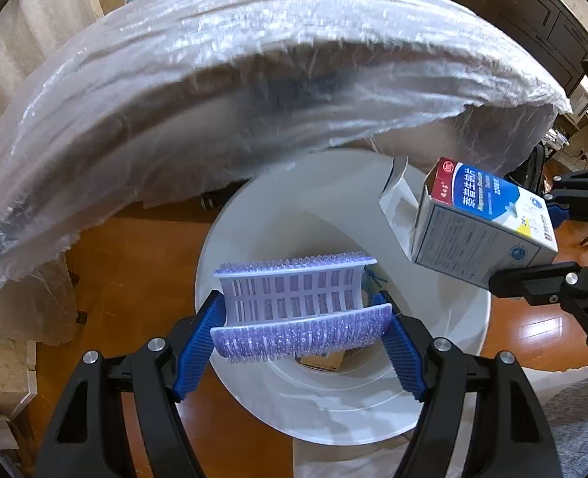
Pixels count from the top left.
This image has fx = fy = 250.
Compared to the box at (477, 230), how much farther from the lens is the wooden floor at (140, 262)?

38.3 inches

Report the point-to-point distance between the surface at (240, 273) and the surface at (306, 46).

3.7 inches

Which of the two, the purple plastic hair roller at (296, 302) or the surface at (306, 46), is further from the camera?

the purple plastic hair roller at (296, 302)

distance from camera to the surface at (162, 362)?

2.5 inches

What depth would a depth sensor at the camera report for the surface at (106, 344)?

36.4 inches

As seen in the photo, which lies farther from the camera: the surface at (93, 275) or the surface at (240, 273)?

the surface at (93, 275)

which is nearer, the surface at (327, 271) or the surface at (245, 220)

the surface at (327, 271)

